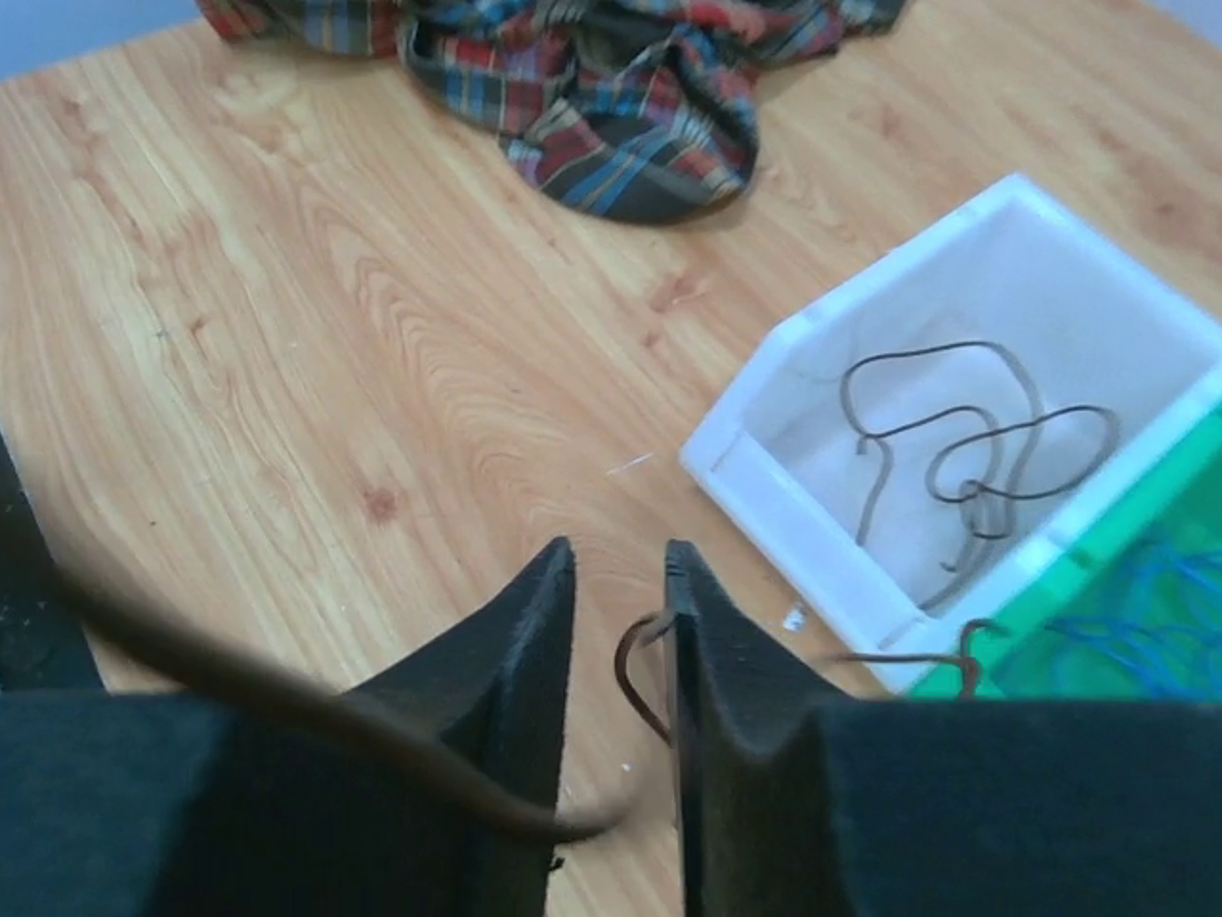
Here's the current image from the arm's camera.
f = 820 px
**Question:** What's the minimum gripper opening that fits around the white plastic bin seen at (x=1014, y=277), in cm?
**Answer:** 11.8cm

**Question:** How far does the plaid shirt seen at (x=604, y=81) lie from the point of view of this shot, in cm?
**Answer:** 42.6cm

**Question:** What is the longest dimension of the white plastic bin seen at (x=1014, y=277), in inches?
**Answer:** 7.3in

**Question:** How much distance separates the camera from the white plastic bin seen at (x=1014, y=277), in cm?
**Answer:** 35.7cm

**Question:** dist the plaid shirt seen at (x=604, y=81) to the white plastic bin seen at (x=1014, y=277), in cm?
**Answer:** 22.8cm

